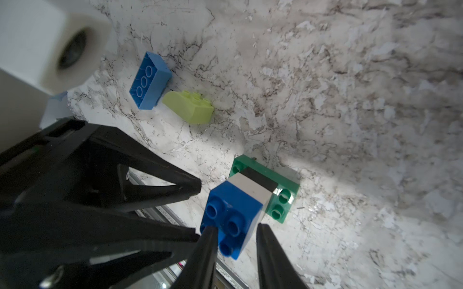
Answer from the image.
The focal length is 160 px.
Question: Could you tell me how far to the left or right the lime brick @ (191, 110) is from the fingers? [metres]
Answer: 0.043 m left

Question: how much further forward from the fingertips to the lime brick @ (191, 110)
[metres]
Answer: 0.098 m

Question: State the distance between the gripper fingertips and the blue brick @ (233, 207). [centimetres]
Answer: 1.7 cm

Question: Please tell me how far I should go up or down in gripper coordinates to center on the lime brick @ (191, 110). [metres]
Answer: 0.043 m up

